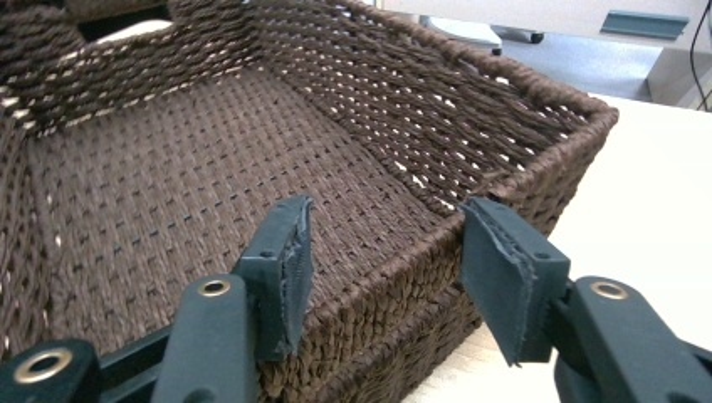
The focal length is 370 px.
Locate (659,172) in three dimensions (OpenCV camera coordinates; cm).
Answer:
(25.9, -2.5, 30.8)

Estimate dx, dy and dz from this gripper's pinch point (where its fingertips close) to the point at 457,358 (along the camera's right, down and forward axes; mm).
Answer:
(47, 80, 87)

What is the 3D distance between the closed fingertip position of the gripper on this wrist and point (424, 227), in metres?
0.155

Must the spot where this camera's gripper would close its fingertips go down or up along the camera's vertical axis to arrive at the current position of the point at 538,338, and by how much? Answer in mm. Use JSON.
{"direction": "down", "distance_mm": 22}

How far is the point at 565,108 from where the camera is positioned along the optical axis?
0.576ft

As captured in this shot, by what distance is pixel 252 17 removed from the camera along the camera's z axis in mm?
399

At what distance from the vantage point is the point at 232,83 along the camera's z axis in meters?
0.401

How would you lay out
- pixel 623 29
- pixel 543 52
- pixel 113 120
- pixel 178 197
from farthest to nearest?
pixel 543 52, pixel 623 29, pixel 113 120, pixel 178 197

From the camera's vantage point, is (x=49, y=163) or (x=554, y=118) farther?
(x=49, y=163)

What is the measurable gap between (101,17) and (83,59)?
4.2cm

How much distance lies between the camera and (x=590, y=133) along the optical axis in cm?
14.8

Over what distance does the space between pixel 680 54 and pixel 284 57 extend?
67.13 inches

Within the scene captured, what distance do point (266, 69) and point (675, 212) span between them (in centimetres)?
40.9

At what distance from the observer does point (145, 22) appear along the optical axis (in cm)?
35.0

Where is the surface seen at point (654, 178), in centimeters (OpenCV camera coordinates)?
(25.0, -1.9, 30.3)

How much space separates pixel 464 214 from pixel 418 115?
17.0 cm

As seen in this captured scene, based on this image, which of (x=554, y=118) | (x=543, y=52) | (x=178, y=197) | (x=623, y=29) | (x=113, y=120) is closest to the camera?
(x=554, y=118)

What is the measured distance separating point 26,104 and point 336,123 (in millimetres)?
277

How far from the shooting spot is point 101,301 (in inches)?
8.67

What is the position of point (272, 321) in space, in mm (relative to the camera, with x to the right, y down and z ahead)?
(-16, 24, 73)

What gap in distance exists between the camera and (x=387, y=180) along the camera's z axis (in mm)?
294

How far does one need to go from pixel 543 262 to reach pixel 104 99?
1.371 ft

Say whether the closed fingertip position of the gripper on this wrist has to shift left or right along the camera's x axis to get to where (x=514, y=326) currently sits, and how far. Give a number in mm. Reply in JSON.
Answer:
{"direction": "right", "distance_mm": 25}

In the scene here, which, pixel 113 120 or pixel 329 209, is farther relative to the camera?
pixel 113 120

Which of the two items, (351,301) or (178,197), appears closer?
(351,301)

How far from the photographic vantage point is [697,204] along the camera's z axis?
0.281 m

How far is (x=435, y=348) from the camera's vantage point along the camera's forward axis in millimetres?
174
